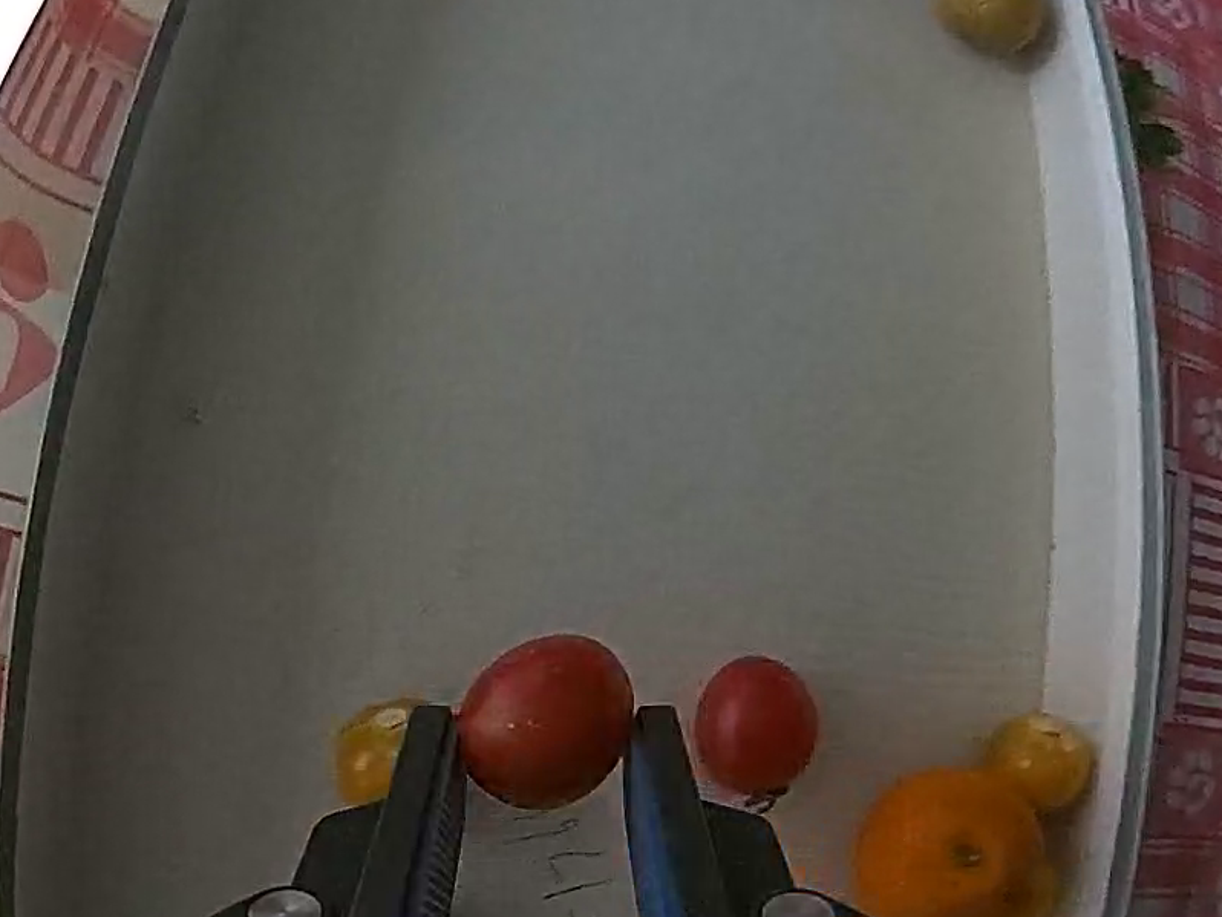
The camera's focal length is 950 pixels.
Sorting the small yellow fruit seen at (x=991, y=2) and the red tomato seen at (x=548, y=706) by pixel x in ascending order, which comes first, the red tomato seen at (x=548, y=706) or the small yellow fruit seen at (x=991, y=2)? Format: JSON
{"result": "the red tomato"}
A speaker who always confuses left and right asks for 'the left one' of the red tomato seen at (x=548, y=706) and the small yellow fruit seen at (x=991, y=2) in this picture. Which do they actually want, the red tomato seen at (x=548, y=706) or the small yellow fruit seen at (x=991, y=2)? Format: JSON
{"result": "the small yellow fruit"}
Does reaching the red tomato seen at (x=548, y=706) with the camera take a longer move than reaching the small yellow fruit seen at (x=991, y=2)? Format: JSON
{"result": "no"}
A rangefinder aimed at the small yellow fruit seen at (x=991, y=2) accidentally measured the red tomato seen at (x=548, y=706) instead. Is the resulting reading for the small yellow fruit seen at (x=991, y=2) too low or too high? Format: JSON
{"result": "too low"}
